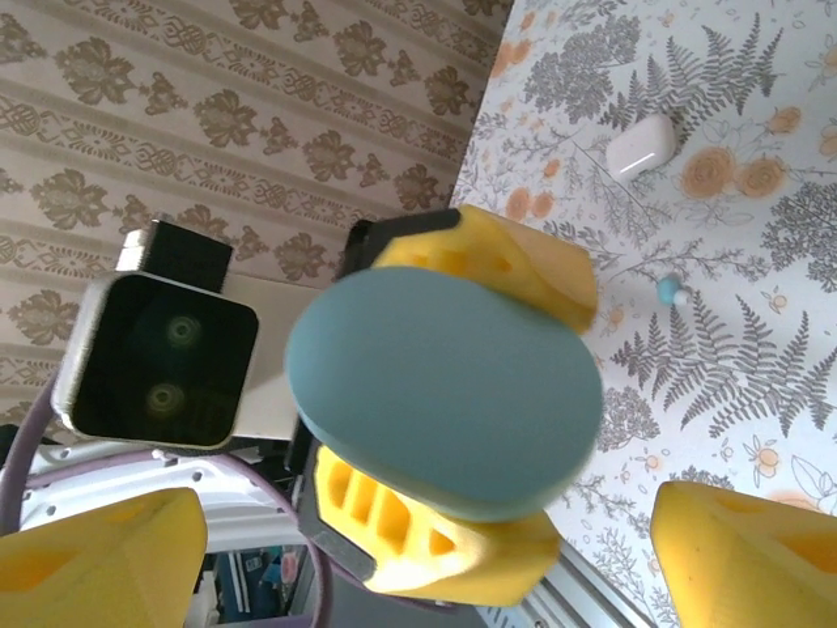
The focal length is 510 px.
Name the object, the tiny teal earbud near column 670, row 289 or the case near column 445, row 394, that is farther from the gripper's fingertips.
The tiny teal earbud
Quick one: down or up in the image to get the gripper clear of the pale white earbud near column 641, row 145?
Down
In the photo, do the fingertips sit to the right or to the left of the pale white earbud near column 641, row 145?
Left
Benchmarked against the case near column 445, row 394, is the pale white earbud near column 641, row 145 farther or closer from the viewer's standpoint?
Farther
